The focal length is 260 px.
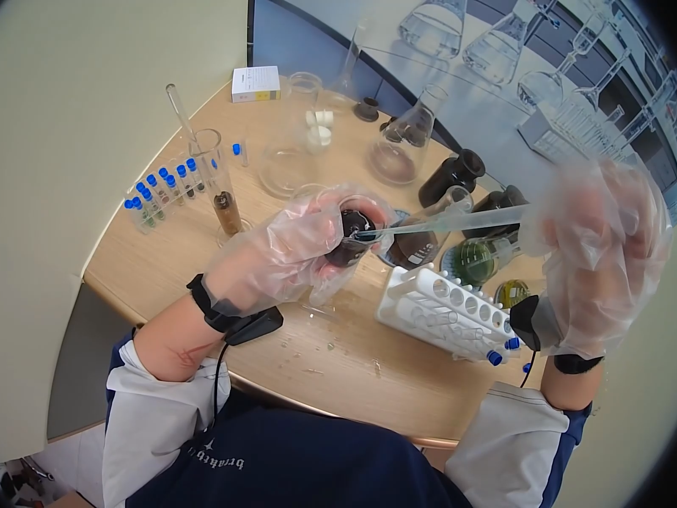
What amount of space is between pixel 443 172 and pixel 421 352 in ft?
0.923

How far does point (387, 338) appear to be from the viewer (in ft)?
1.181

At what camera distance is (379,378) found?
0.333 m

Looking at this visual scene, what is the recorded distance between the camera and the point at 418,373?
1.145 ft

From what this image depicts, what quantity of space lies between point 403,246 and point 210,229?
279 millimetres

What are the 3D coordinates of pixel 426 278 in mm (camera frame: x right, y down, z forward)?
(98, 27, 276)

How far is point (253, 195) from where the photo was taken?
37.2cm

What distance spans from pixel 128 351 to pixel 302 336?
229 mm

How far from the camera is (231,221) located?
0.928ft

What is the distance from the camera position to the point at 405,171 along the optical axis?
0.439 meters

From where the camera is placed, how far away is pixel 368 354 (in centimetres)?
34.2

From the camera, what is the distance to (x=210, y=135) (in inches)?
15.36

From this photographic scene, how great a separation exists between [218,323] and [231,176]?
0.245 m

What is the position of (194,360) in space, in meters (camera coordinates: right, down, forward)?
(-0.159, 0.120, 0.242)

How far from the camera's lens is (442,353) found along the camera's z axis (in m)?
0.369

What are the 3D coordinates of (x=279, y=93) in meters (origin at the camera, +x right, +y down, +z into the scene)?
(-0.110, -0.316, 0.432)

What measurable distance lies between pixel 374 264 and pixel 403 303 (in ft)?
0.333
